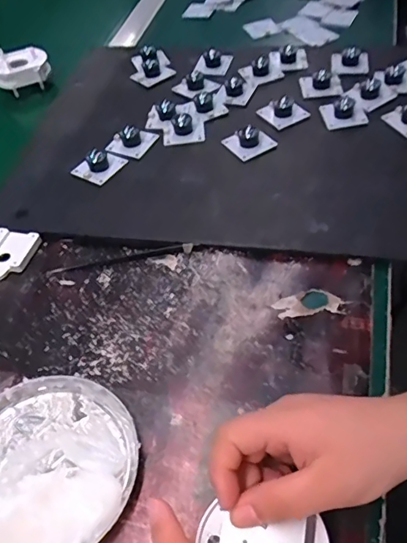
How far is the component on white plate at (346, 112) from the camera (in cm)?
50.7
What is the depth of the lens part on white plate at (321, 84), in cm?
54.0
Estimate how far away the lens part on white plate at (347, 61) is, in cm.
56.5
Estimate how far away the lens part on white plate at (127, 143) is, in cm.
50.5
